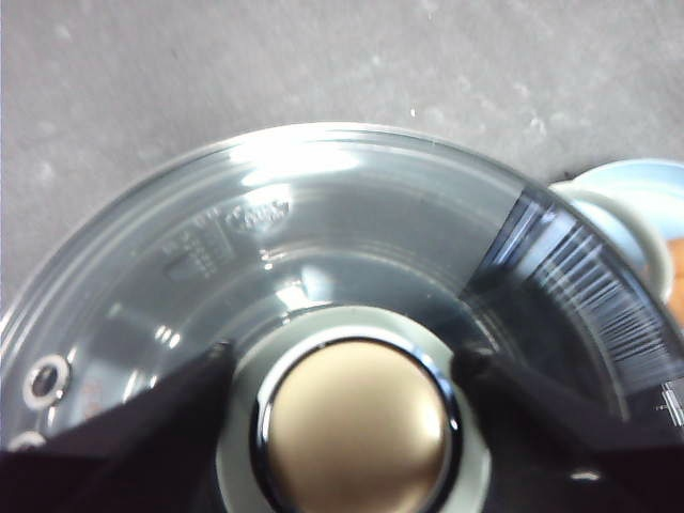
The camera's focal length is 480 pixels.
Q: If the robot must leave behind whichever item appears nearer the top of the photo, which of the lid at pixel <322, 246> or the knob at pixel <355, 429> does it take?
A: the knob
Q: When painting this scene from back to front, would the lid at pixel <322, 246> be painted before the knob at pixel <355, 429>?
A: yes
